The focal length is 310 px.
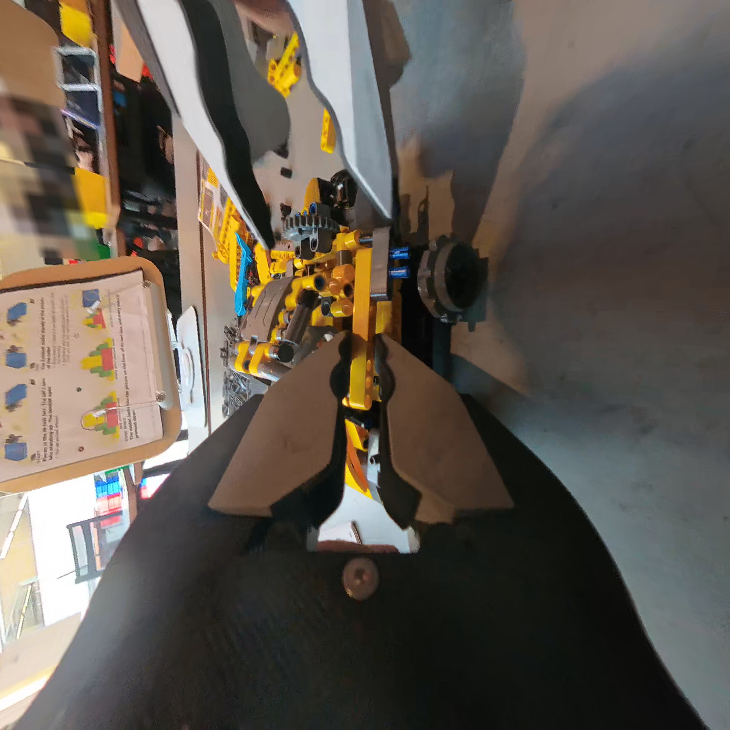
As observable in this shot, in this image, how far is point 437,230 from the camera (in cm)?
17.1

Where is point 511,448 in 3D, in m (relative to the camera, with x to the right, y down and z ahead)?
(0.037, 0.021, 0.077)

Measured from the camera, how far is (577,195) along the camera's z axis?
4.81 inches

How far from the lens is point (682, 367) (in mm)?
103

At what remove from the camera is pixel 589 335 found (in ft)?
0.401

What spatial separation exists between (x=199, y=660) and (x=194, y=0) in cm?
19.4

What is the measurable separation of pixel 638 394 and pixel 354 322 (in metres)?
0.111

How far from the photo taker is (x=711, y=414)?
0.099 meters

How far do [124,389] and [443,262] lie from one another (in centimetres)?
51.0

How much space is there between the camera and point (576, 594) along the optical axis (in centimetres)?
5.1

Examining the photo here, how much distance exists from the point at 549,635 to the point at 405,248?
0.122 metres

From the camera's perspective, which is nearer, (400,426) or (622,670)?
(622,670)

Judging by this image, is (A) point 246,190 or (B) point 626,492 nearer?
(B) point 626,492

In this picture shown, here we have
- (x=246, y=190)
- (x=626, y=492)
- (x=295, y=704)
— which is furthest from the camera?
(x=246, y=190)

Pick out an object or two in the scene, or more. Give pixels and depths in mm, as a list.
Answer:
- printed sheet (79, 375): 447 mm
- table (592, 355): 122 mm
- black wheel (450, 280): 138 mm

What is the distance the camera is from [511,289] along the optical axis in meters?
0.143

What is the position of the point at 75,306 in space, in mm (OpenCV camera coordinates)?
(-451, -91, 478)

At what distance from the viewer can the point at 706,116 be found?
0.315ft
